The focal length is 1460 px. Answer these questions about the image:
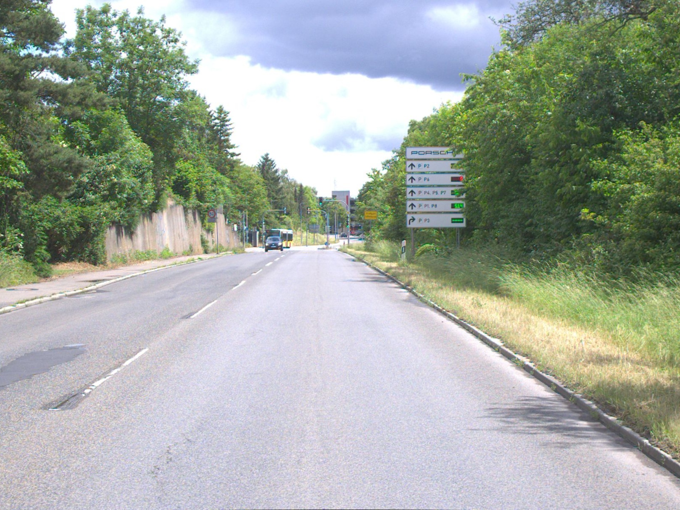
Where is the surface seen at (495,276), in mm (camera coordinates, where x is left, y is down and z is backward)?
(-3848, 521, -36112)

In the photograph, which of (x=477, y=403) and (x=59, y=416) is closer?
(x=59, y=416)

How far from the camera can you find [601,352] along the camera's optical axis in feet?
52.2

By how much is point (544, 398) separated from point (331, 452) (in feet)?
12.9

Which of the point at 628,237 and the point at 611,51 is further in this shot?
the point at 611,51

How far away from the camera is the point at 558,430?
36.6ft

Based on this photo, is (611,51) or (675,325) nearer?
(675,325)

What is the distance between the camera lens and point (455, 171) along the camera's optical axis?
6085 centimetres

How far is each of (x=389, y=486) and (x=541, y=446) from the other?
2.03 metres

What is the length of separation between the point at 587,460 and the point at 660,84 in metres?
24.5

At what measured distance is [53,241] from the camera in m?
46.1

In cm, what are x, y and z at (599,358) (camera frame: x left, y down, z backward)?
(-270, 107, -1519)

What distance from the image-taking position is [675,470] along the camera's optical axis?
30.3ft

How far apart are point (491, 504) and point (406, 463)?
4.97 feet

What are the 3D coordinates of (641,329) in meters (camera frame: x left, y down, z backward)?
(-4.11, 1.00, -19.85)

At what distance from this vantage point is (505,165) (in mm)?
43882

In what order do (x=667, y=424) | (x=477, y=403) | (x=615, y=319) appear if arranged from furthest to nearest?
(x=615, y=319), (x=477, y=403), (x=667, y=424)

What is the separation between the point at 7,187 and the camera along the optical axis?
4116 cm

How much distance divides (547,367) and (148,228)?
54.1 metres

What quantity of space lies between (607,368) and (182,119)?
63.9 m

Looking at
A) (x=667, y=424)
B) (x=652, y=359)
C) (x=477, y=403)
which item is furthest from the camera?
(x=652, y=359)

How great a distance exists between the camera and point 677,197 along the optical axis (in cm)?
2572

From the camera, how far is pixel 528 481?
903 cm
